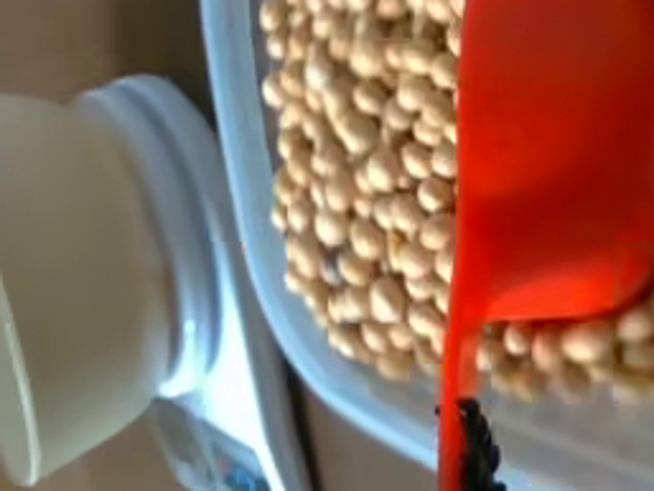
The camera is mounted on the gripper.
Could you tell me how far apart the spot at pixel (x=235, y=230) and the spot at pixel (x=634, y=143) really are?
0.242 m
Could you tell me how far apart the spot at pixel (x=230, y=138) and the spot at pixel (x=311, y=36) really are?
0.029 m
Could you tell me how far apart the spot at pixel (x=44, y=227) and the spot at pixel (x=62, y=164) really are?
0.029 m
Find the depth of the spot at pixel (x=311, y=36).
0.172 m
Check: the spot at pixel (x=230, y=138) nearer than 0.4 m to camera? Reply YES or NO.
YES
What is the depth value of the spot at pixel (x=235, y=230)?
0.338 m
